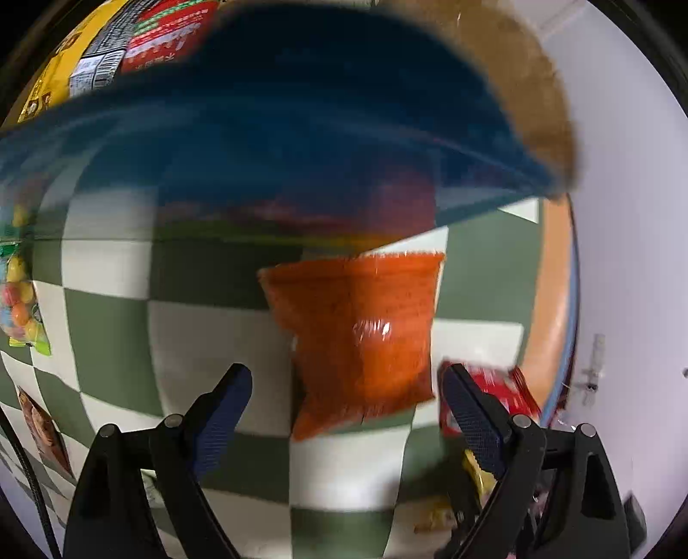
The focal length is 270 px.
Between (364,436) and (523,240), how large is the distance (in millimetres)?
156

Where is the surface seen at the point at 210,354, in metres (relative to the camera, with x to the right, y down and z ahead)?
(-0.066, 0.031, 0.113)

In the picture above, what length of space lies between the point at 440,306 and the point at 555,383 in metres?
0.14

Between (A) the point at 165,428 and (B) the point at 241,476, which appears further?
(B) the point at 241,476

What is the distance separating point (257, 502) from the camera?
0.419 feet

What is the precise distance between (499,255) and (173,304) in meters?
0.18

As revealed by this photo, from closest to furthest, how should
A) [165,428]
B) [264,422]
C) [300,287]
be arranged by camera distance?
[165,428], [300,287], [264,422]

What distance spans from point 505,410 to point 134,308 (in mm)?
170

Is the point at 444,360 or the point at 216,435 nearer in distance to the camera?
the point at 216,435

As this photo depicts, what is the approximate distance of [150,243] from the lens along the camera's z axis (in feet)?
0.33

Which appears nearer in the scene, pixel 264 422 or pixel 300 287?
pixel 300 287

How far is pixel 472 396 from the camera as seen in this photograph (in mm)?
85

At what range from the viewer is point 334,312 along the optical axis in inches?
3.83

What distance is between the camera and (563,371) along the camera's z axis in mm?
157

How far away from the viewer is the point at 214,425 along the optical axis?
0.239ft

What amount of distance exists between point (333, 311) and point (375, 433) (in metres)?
0.09

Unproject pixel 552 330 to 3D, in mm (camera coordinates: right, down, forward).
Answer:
(153, 30, 151)

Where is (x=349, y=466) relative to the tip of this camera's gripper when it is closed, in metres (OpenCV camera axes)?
(0.002, 0.072, 0.004)

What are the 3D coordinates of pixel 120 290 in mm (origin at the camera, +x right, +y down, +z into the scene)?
(-116, 0, 98)

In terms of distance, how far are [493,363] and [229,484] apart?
0.19 meters

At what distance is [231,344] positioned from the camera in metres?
0.12

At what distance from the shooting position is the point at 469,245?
0.14 meters

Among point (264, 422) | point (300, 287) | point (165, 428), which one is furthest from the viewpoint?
point (264, 422)

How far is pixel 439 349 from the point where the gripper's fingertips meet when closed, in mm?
53

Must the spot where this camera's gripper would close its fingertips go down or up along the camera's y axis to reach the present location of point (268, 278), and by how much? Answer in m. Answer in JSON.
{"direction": "up", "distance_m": 0.039}

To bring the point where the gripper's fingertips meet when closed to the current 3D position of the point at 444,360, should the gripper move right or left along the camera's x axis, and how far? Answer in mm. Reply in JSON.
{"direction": "right", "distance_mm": 57}

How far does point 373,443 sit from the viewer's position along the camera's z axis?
13.7cm
